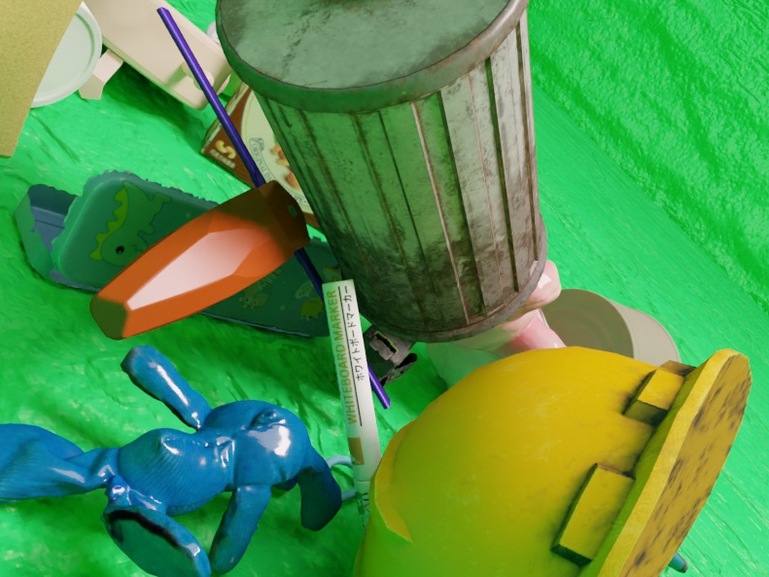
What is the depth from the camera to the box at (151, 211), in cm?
51.6
